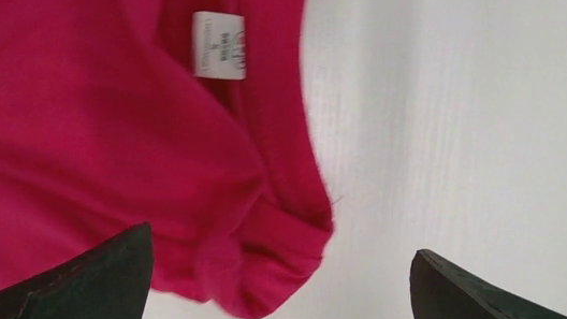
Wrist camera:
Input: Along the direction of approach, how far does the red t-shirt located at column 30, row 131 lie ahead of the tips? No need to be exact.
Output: 3 inches
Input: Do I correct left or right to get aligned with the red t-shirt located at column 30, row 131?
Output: left
